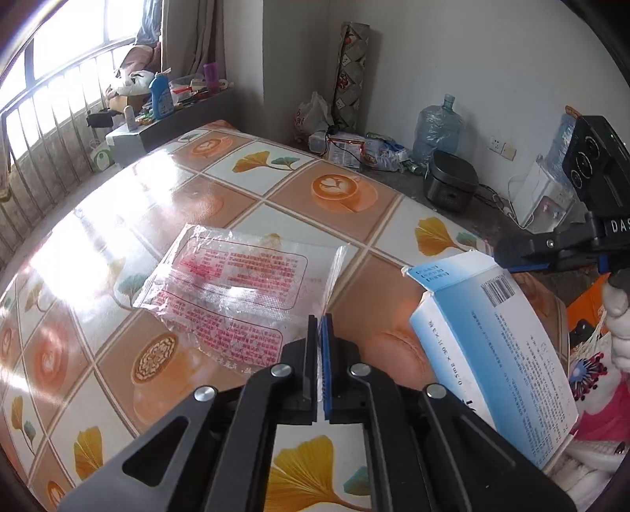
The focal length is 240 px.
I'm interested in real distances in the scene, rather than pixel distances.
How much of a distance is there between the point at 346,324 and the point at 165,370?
0.116m

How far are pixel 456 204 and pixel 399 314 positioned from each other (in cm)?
102.5

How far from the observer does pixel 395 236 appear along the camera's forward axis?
0.616 ft

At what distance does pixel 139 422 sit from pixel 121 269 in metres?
0.126

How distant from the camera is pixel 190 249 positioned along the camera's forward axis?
0.170 metres

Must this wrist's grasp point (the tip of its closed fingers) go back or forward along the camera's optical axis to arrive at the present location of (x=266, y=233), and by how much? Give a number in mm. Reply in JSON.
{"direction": "forward", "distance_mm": 55}

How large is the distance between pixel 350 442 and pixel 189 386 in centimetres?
9.3

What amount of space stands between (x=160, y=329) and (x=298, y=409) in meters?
0.118

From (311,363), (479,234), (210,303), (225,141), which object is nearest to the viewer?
(311,363)

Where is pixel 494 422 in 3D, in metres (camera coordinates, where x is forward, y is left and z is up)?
(0.073, -0.085, -0.075)

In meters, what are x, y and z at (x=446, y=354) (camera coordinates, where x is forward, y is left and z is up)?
(0.112, -0.071, -0.049)

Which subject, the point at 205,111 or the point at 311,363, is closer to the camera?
the point at 311,363

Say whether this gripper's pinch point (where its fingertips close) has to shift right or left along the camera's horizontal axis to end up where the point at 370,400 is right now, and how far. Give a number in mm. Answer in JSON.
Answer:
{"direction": "right", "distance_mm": 17}

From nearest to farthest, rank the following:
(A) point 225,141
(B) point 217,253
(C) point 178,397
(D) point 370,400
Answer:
1. (D) point 370,400
2. (C) point 178,397
3. (B) point 217,253
4. (A) point 225,141

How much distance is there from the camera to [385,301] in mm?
152

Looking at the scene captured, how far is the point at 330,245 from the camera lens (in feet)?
0.588

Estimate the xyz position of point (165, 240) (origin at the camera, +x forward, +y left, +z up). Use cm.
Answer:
(17.9, 12.7, 2.0)

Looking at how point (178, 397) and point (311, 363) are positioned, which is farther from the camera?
point (178, 397)

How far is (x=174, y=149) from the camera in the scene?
0.943 feet

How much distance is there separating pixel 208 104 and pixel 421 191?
1.077m

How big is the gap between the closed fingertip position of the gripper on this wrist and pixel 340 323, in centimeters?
1.9

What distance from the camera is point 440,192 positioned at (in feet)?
3.069

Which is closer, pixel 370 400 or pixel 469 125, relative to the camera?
pixel 370 400

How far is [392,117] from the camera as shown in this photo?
1269 millimetres

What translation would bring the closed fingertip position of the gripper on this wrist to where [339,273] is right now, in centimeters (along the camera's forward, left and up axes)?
(3.3, -1.7, 2.8)

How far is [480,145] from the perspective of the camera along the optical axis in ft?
3.503

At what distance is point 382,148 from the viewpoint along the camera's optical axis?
1.172 m
